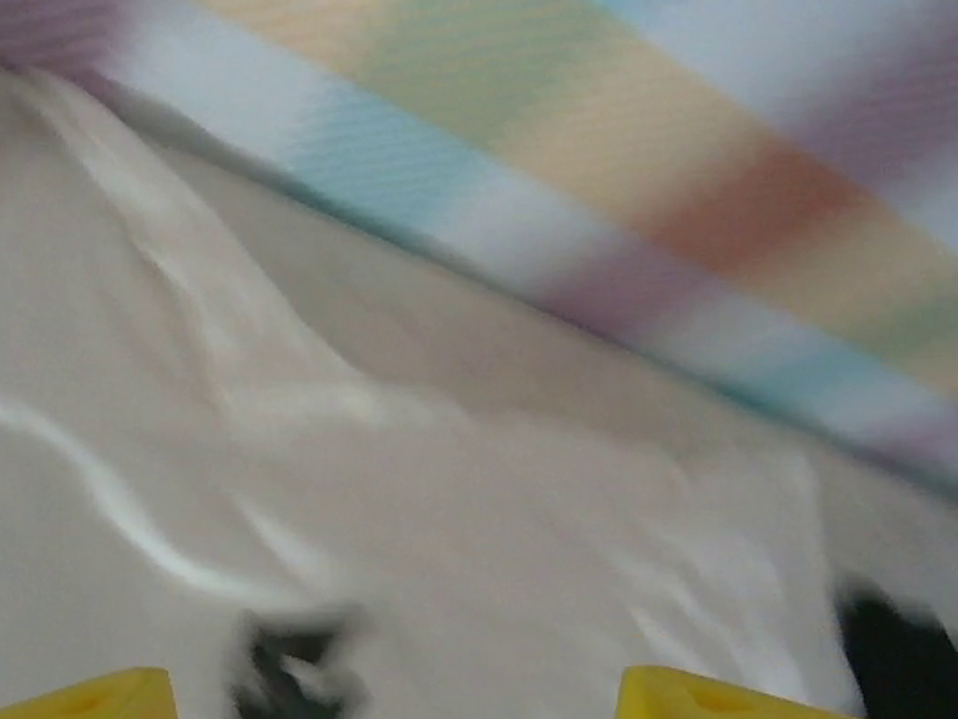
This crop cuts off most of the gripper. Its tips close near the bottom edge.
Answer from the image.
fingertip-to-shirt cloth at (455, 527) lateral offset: 0.03 meters to the right
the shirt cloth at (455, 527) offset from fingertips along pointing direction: 0.24 meters
